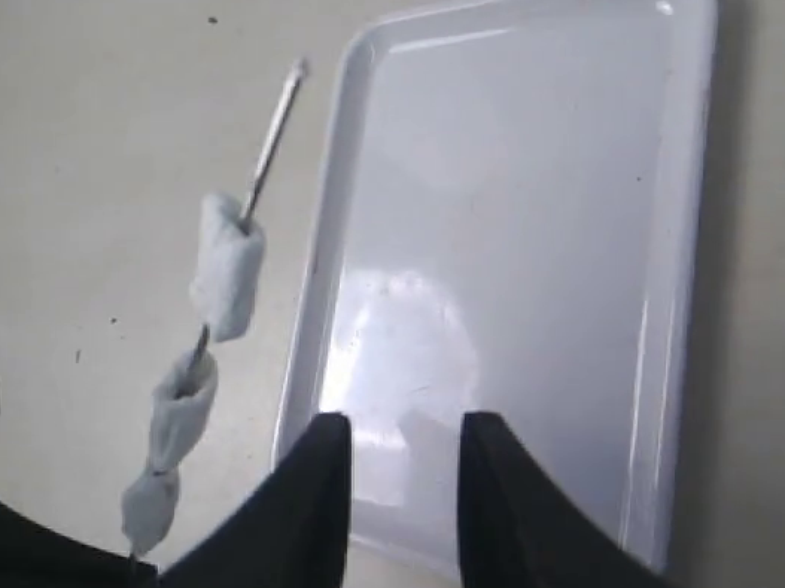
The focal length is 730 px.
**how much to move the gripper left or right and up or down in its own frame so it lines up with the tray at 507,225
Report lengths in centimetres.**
Right: 4.7 cm, then down: 2.5 cm

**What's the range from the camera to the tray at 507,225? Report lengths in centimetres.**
Around 33.1 cm

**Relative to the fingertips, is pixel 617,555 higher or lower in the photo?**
Lower

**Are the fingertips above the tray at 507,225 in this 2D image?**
No

